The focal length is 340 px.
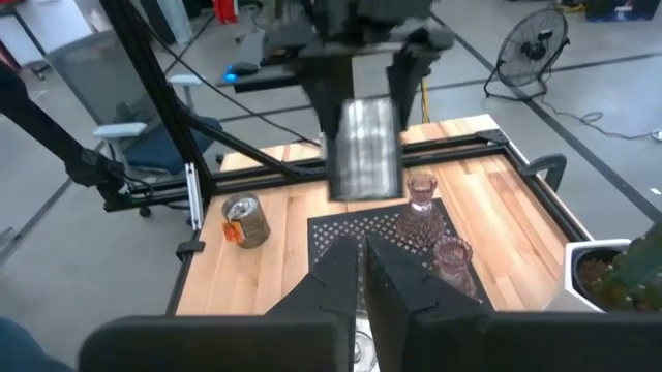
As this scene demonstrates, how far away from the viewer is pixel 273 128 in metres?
2.659

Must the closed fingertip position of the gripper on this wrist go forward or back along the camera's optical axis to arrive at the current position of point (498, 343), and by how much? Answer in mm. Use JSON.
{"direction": "back", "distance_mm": 72}

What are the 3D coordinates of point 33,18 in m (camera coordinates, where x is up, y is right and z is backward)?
(1.967, -3.402, -3.853)

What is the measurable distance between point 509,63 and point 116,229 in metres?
3.020

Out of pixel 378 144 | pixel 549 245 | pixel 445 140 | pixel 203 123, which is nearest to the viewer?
pixel 378 144

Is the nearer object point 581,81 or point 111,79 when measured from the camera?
point 111,79

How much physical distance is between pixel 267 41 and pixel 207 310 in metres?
0.501

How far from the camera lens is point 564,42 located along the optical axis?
248.6 centimetres

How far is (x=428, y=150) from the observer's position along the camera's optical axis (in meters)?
0.853

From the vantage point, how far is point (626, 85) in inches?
98.90

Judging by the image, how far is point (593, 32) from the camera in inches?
130.04

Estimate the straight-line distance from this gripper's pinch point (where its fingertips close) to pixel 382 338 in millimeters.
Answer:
33

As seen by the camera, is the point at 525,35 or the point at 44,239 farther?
the point at 525,35

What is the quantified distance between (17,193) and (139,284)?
1.802 meters

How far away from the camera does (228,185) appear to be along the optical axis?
86.0 centimetres

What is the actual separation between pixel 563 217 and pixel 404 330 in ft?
2.303

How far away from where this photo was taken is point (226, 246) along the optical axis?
71.4cm

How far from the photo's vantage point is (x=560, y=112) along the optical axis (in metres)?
2.371

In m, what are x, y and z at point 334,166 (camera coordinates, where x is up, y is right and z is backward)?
(0.020, 0.006, -0.312)

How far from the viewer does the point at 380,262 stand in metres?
0.082

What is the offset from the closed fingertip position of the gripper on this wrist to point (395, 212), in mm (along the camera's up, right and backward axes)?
(-20, 96, -420)

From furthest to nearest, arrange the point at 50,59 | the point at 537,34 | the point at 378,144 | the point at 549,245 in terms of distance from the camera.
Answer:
the point at 537,34, the point at 50,59, the point at 549,245, the point at 378,144

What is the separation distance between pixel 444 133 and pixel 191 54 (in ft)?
13.691

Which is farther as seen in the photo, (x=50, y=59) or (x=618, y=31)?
(x=618, y=31)

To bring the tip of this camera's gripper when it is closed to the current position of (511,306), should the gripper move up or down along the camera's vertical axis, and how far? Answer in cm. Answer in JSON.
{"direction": "down", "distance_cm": 16.8}

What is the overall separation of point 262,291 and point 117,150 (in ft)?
5.560

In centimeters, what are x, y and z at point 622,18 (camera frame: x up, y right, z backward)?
(176.9, 306.0, -346.4)
